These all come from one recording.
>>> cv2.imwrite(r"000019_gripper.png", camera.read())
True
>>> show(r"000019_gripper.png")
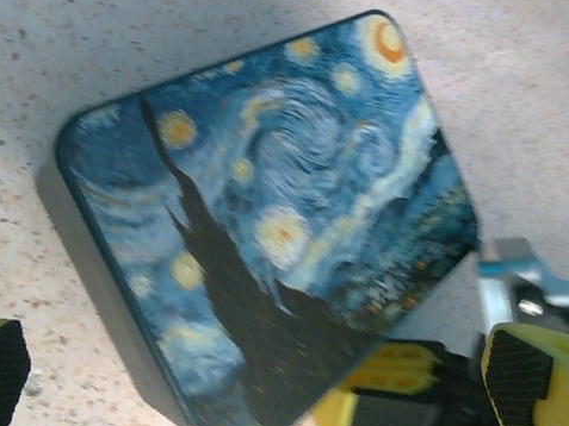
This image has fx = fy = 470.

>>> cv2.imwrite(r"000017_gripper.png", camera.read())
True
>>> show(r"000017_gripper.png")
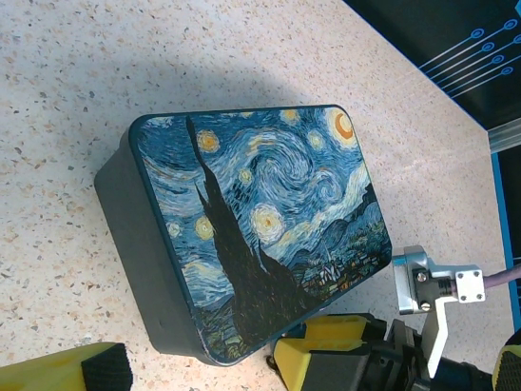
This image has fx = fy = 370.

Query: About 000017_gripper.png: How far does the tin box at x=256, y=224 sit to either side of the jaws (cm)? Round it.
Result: 3 left
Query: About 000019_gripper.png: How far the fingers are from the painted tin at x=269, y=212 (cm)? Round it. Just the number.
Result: 8
